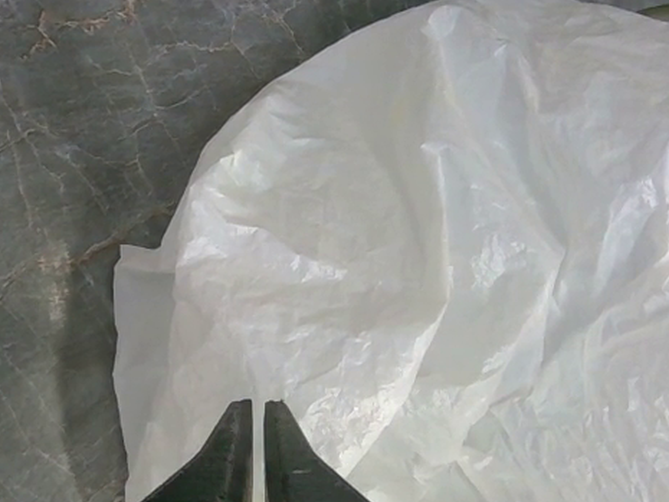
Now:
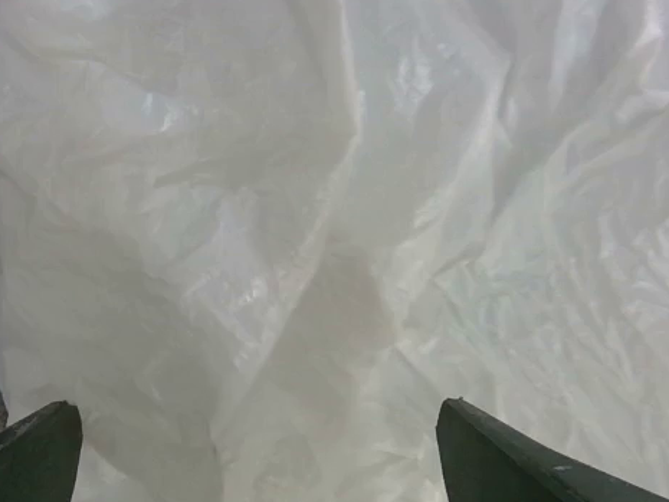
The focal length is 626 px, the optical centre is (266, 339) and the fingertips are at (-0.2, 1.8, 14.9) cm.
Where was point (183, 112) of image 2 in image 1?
[320, 270]
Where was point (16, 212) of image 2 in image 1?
[193, 329]
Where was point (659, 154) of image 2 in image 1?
out of view
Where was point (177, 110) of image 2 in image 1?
[316, 268]
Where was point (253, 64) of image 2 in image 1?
[373, 238]
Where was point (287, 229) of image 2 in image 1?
[391, 366]
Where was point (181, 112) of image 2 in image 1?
[319, 270]
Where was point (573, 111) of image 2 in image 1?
[611, 295]
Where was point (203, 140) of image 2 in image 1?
[332, 292]
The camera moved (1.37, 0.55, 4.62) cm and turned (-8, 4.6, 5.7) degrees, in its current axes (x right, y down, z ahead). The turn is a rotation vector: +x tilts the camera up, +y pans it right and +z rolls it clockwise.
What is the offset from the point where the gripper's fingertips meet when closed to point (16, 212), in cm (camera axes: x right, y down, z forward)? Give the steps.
In image 1: (193, 329)
Lens distortion: small
With the camera's turn undone = (193, 329) rotated by (8, -4.6, -5.7) degrees = (135, 250)
Disparity in x = 135 − 16 = 119 px
Pixels from centre = 135 − 266 = -131 px
Depth = (focal length × move right − pixels from centre × move ahead) ÷ disparity = (626 × 1.37 − (-131) × 4.62) ÷ 119 = (857.62 − (-605.22)) ÷ 119 = 1462.84 ÷ 119 = 12.3 cm
Right of the camera = (x − centre x) × depth ÷ focal length = (16 − 266) × 12.3 ÷ 626 = -4.9 cm
Down from the camera = (y − centre y) × depth ÷ focal length = (212 − 339) × 12.3 ÷ 626 = -2.5 cm
Offset = (right, down, depth) − fingertips = (-4.9, -2.5, 12.3) − (-0.2, 1.8, 14.9) = (-4.7, -4.3, -2.6) cm
If I closed now, would that point be between the fingertips? no
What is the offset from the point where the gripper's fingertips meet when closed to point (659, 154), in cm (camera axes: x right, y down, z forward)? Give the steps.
In image 1: out of view, so can't triangulate
Depth by eye ≈ 13.6 cm
Right of the camera ≈ 8.7 cm
Down from the camera ≈ -4.1 cm
Offset = (right, down, depth) − fingertips = (8.7, -4.1, 13.6) − (-0.2, 1.8, 14.9) = (8.9, -5.9, -1.3) cm
If I closed now, would that point be between the fingertips? no
